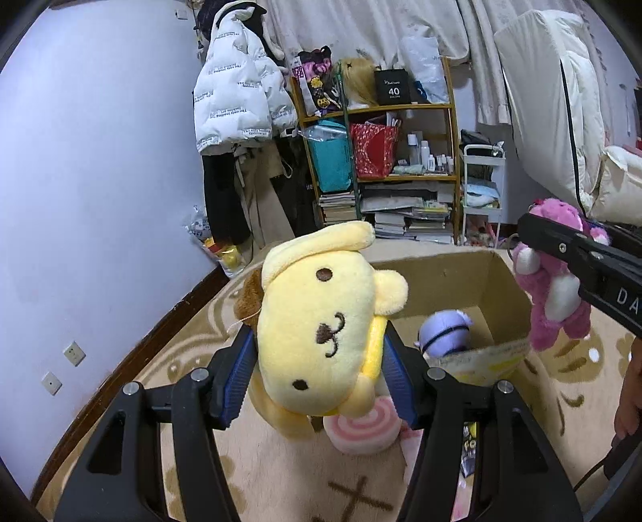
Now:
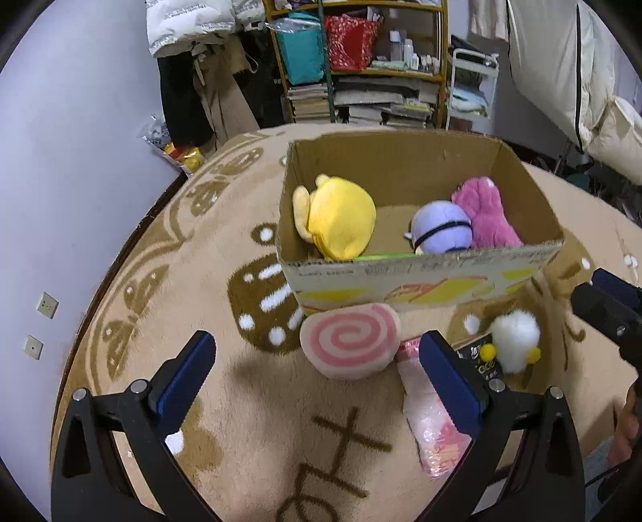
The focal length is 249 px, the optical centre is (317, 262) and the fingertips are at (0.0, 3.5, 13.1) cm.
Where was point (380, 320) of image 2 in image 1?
[385, 408]
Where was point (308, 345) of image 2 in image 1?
[328, 425]
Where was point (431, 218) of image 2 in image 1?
[433, 327]
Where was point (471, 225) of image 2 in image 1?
[468, 328]
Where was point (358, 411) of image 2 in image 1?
[366, 479]
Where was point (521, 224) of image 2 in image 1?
[508, 324]
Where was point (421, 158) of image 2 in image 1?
[425, 278]
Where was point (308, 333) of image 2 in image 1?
[330, 415]
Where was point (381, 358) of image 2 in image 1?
[386, 435]
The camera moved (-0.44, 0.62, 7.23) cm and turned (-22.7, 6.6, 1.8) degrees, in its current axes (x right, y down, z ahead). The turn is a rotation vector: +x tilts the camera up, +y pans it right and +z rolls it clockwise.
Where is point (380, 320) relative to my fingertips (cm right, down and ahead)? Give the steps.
Match in image 1: (385, 408)
Lens distortion: too large to triangulate
Depth by eye ~ 18.0 cm
Right of the camera ~ 4.8 cm
Down from the camera ~ 4.4 cm
Offset = (right, down, depth) - fingertips = (4.8, 4.4, 18.0) - (0.0, 3.5, 13.1) = (4.8, 0.9, 4.9) cm
Would closing now pinch that exact spot? no
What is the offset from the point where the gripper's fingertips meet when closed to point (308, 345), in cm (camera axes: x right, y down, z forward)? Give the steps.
Match in image 1: (328, 425)
Lens distortion: too large to triangulate
Depth by eye ~ 17.7 cm
Right of the camera ~ -0.7 cm
Down from the camera ~ 6.2 cm
Offset = (right, down, depth) - fingertips = (-0.7, 6.2, 17.7) - (0.0, 3.5, 13.1) = (-0.7, 2.7, 4.6) cm
Would closing now pinch that exact spot? no
